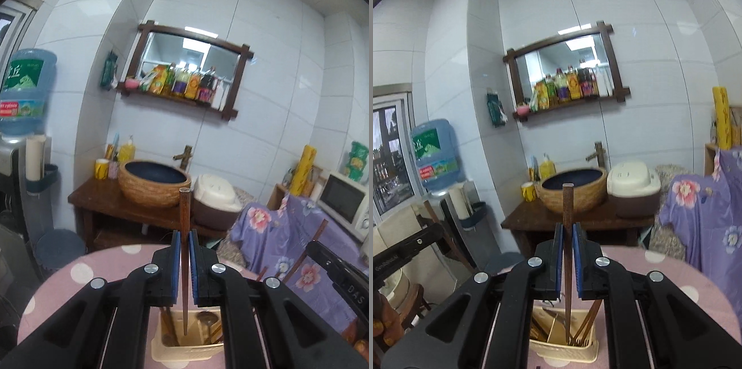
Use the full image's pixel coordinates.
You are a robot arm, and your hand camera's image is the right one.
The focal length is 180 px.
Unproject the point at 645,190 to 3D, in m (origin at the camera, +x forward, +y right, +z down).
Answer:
(0.609, 0.338, 0.025)

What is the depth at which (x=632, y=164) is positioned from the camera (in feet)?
2.554

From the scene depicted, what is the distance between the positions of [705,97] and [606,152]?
819 mm

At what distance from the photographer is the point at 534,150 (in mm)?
1227

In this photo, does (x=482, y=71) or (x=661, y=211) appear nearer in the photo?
(x=661, y=211)

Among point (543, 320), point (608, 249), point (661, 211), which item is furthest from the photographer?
point (661, 211)

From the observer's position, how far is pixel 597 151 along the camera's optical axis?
39.64 inches

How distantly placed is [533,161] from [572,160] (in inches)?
11.08

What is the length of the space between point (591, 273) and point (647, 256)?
1.703 ft

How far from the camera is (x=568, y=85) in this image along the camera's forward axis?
36.14 inches

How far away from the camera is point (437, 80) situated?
0.809 m

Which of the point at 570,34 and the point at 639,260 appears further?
the point at 570,34

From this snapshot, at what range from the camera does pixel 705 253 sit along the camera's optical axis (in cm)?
49.6

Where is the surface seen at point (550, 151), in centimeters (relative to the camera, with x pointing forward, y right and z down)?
(119.7, -5.3, -23.1)

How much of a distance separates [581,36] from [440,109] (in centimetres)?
102.8

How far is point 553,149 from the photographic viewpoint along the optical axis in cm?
118.3

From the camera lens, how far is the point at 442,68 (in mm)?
765
